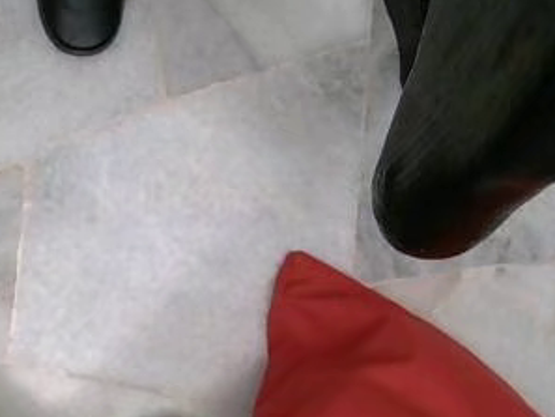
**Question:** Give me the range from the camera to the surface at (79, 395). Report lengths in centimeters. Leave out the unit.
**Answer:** 61.0

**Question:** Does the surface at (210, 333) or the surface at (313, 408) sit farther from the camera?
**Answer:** surface at (210, 333)

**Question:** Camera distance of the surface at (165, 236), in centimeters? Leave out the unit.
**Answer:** 62.8

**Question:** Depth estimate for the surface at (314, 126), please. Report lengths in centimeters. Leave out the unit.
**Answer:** 66.4

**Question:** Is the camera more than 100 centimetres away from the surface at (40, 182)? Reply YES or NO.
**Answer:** NO

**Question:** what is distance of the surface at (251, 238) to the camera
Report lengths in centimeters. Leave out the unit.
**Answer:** 64.9

